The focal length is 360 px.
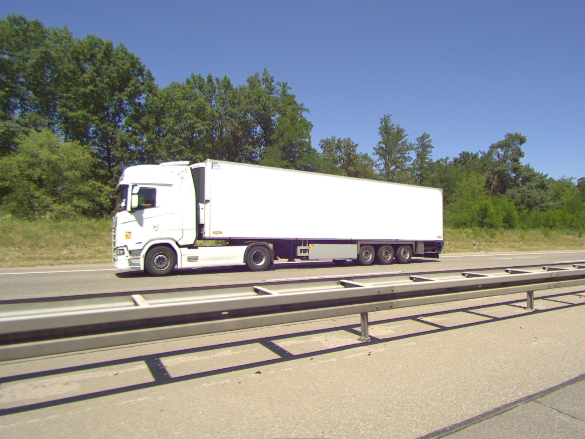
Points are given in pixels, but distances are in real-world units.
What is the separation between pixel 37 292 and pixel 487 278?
9504mm

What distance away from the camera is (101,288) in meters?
9.46

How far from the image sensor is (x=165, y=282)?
416 inches

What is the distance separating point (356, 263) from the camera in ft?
55.7

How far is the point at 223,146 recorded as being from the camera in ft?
131

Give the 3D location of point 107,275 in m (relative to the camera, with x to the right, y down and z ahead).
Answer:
(-6.22, 1.82, 12.25)

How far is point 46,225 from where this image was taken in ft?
70.2

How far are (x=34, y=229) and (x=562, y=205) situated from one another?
267 ft

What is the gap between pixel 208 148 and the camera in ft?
143

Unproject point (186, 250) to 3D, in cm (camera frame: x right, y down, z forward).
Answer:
(-392, 109, 1341)

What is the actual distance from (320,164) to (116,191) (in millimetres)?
24093

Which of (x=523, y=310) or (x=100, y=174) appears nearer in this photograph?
(x=523, y=310)

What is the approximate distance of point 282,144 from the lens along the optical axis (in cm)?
4021

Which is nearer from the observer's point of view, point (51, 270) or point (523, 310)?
point (523, 310)

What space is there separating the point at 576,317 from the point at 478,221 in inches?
1765

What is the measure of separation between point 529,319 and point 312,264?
1082 centimetres

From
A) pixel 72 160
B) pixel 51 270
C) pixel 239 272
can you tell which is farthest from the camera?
pixel 72 160

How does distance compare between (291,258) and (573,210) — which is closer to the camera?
(291,258)

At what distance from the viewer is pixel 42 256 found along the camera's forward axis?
62.3ft

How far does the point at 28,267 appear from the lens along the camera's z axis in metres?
15.6

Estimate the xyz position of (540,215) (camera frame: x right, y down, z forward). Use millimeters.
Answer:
(38036, -563, 54112)

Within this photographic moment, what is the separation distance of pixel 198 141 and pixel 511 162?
4940 cm

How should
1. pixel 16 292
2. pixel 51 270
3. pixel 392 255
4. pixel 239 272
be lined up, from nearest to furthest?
pixel 16 292 < pixel 239 272 < pixel 51 270 < pixel 392 255
